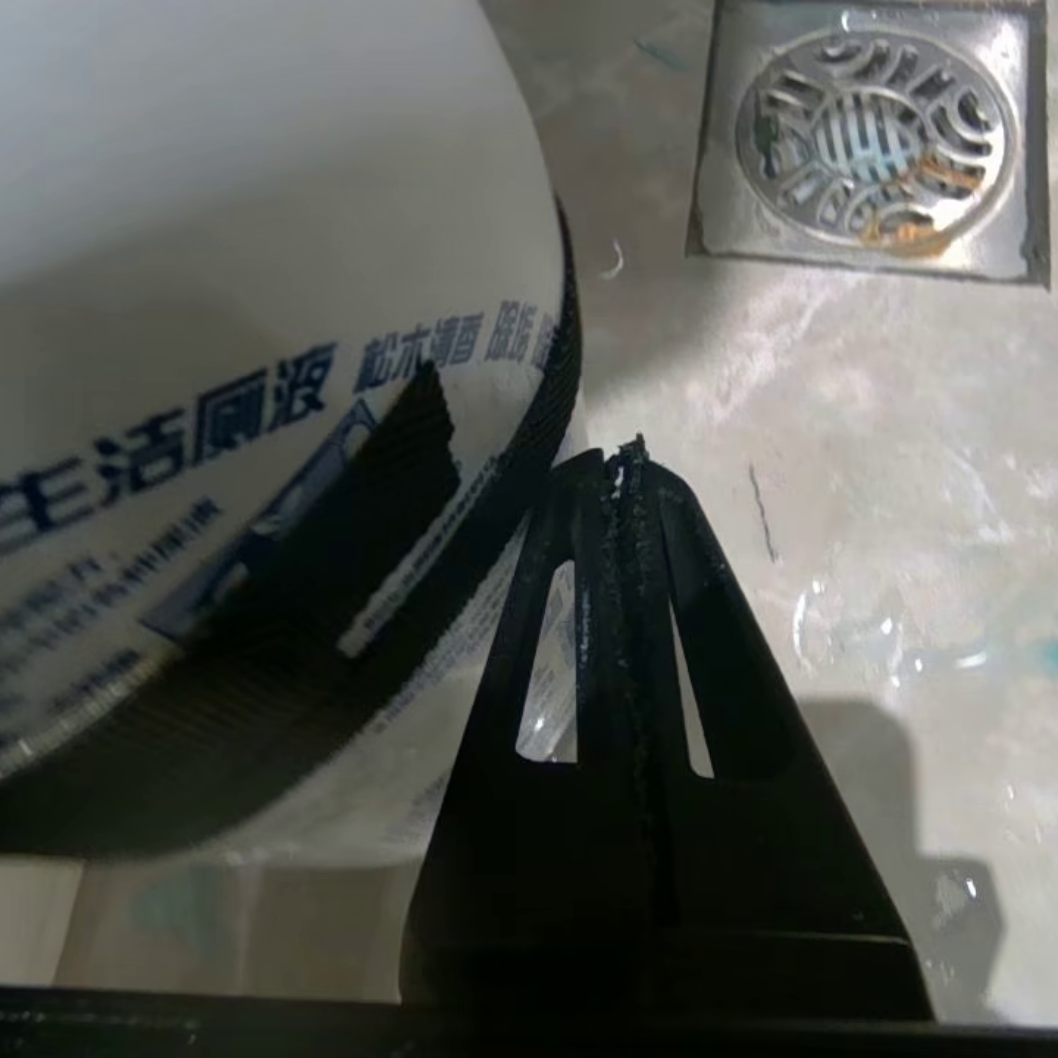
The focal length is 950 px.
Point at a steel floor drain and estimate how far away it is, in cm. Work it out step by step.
Pixel: (869, 140)
Edges: (700, 142), (1046, 142)
Apparent size = 1046 − 700 = 346 px
Actual size ≈ 11.1 cm
Depth = focal length × actual size ÷ apparent size = 950 × 11.1 ÷ 346 = 30.5 cm
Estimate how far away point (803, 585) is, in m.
0.260
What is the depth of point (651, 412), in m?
0.281
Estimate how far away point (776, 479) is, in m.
0.271
